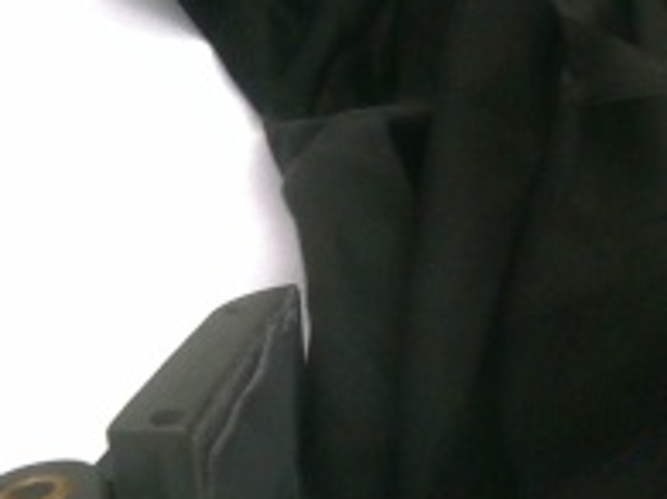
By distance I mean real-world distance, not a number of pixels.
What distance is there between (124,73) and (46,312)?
5.0cm

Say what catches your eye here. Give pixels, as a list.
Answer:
- black cloth [542, 138]

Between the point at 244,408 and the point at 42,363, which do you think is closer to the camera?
the point at 244,408

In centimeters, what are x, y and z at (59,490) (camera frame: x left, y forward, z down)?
(2.3, 6.6, 2.0)

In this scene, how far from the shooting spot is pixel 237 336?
8.4 centimetres

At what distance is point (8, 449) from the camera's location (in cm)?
11.8

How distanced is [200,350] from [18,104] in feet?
0.276

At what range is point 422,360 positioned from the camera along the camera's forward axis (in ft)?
0.303

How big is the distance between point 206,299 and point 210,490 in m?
0.068

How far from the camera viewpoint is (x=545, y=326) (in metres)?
0.097

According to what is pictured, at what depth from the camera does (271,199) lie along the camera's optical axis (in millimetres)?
145

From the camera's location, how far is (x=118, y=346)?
5.02 inches

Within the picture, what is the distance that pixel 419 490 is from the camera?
0.088 meters

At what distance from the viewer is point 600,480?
0.093 metres

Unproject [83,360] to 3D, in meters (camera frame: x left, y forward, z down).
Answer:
(0.039, 0.126, 0.018)

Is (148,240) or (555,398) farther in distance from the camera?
(148,240)

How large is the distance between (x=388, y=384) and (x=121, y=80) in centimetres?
8.9
